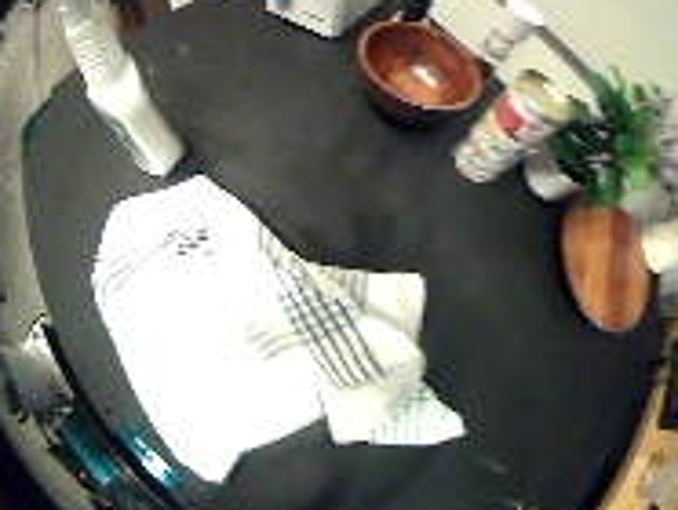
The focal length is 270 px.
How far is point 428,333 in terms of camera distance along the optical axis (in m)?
0.323

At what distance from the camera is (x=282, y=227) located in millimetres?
334

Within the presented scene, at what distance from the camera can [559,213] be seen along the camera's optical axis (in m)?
0.368

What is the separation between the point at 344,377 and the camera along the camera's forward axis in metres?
0.249

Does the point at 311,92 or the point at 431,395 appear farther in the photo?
the point at 311,92

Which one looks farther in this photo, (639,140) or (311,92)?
(311,92)

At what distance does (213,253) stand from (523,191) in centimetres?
44.6

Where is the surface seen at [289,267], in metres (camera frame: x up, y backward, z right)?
(-0.012, -0.267, -0.046)

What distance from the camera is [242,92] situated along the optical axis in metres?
0.362

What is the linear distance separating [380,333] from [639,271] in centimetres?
52.2

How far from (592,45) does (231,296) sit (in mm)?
657

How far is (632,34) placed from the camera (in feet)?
0.534

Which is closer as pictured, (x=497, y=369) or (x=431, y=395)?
(x=431, y=395)

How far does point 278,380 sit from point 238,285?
10.1 cm

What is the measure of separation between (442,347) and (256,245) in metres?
0.237

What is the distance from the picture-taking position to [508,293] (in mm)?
337

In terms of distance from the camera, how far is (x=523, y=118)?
0.725ft

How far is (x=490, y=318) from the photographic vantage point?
33.0 centimetres

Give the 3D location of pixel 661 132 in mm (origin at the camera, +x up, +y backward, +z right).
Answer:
(157, -193, 485)

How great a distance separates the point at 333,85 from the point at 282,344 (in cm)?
35.6

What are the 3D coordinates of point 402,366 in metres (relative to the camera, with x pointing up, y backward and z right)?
(-0.100, -0.240, 0.050)
